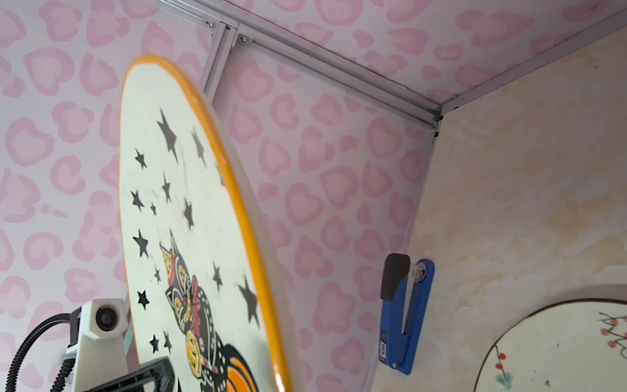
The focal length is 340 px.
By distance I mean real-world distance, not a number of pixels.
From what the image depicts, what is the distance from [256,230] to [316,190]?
564 mm

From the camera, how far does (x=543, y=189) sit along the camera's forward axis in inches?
16.67

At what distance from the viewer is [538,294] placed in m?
0.384

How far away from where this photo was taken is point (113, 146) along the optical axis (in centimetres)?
51.2

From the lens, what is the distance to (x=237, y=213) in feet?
0.246

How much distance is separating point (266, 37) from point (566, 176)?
1.452 feet

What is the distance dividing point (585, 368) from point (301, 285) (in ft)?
1.236

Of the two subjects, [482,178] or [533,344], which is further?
[482,178]

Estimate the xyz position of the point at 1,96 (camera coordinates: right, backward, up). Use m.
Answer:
(-0.486, -0.458, 0.148)

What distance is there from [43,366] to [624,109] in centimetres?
76.6

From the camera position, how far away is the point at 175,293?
172 mm

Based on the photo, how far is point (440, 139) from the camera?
626 millimetres

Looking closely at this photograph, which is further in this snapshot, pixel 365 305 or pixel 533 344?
pixel 365 305

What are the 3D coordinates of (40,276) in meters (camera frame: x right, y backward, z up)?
(-0.426, -0.454, -0.117)

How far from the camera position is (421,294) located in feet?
1.685

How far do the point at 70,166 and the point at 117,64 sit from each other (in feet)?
0.574

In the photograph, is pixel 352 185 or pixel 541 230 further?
pixel 352 185

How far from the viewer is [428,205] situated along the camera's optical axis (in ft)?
1.933

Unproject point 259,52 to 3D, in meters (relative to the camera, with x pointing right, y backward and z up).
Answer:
(-0.099, -0.612, 0.235)

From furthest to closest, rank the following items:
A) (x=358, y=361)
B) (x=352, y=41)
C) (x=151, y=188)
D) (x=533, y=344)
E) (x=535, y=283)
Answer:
(x=358, y=361)
(x=352, y=41)
(x=535, y=283)
(x=533, y=344)
(x=151, y=188)

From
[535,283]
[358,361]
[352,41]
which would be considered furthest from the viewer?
[358,361]

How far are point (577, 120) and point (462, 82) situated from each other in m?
0.228

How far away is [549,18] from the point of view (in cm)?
48.1
